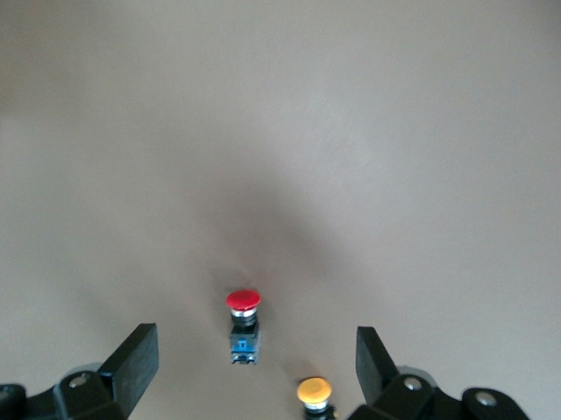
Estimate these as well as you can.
Prompt: Tell me how far it is between the orange-capped button at [314, 392] and the point at [193, 384]. Reply in plain English.
Response: A string stretched from the orange-capped button at [314, 392] to the point at [193, 384] would measure 154 mm.

Prompt: Tell me how far it is between the point at [532, 200] and the point at [20, 341]. Reply in plain English.
Response: A string stretched from the point at [532, 200] to the point at [20, 341] would measure 643 mm.

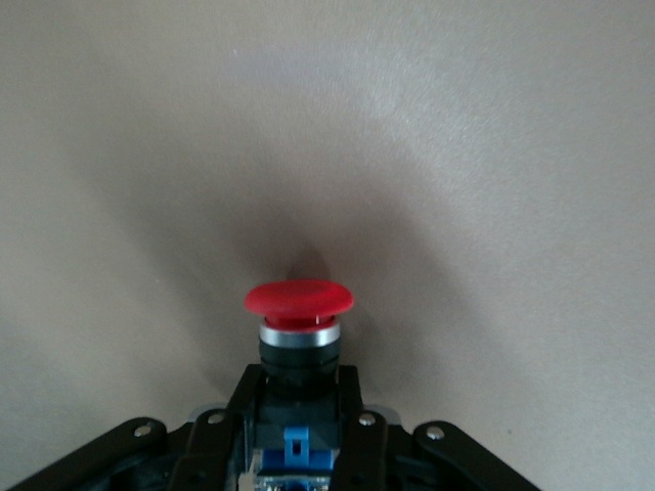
Prompt: Tell me how far it is between the point at [626, 274] and the button at [298, 323]. Reply in plain English.
Response: A string stretched from the point at [626, 274] to the button at [298, 323] would measure 124 mm.

Prompt: Tell me how far it is between the point at [35, 291] and the point at [546, 371]. Reply in plain English.
Response: A string stretched from the point at [35, 291] to the point at [546, 371] would measure 216 mm.

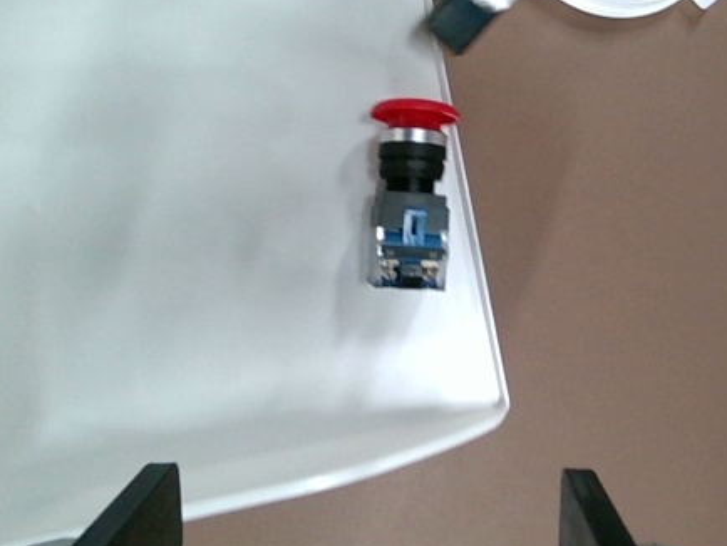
Prompt: Tell me how far it is between the point at [478, 133] and the button at [412, 205]. Reply in plain English.
Response: A string stretched from the point at [478, 133] to the button at [412, 205] would measure 203 mm.

Prompt: Tell me how far it is between the tray at [131, 180] and the point at [702, 290]. Reply in plain English.
Response: A string stretched from the tray at [131, 180] to the point at [702, 290] would measure 373 mm.

